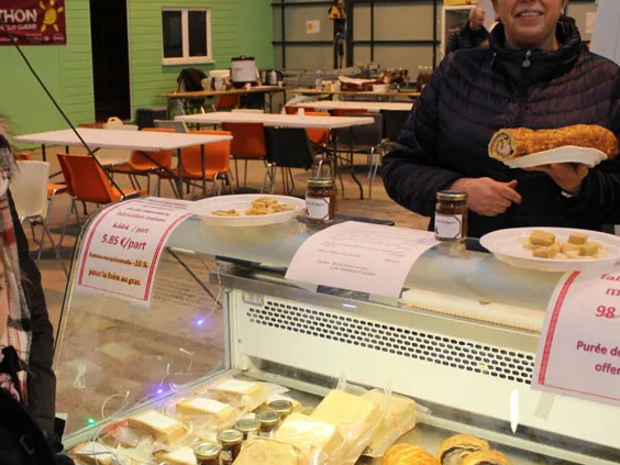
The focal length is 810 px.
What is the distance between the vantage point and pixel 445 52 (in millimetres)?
13262

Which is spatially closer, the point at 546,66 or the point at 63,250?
the point at 546,66

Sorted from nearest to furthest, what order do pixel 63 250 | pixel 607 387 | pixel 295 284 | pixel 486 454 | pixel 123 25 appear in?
1. pixel 607 387
2. pixel 486 454
3. pixel 295 284
4. pixel 63 250
5. pixel 123 25

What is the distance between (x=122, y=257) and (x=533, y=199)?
40.7 inches

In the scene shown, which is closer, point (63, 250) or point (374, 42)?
point (63, 250)

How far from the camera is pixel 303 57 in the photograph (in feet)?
61.6

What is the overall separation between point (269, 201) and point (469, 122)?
1.93 ft

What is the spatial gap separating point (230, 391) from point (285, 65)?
17.6m

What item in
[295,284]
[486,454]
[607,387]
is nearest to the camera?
[607,387]

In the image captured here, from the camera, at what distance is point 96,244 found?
1912 mm

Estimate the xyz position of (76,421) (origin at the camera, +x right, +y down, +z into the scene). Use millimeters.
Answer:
(-579, 469, 1994)

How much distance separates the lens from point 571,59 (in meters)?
2.06

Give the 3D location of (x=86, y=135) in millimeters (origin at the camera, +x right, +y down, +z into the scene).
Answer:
(-2180, -942, 7900)

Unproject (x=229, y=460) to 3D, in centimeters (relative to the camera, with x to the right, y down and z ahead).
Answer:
(-17, 49, 174)

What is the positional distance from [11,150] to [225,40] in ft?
53.5

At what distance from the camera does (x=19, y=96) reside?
527 inches

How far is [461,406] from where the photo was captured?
1.80 metres

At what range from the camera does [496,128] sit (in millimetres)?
2100

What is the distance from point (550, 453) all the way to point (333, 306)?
1.92 feet

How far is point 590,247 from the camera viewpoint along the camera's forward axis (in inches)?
57.3

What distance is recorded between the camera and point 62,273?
20.4ft

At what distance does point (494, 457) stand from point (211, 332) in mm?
857
